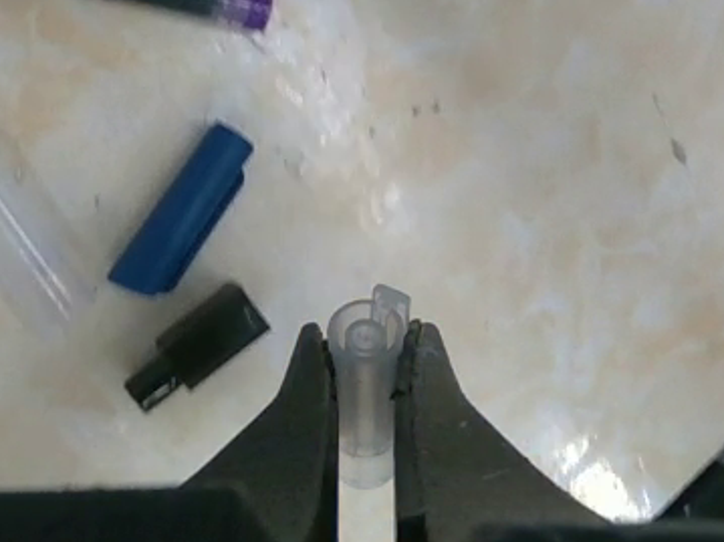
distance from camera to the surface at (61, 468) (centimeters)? ~19.8 cm
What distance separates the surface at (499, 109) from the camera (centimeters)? ~22.0 cm
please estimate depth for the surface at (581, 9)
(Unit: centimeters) ~22.4 cm
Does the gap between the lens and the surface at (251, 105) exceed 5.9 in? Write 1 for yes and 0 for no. 1
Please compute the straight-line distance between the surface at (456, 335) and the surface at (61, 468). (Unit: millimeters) ~100 mm
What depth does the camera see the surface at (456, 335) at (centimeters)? ~22.7 cm
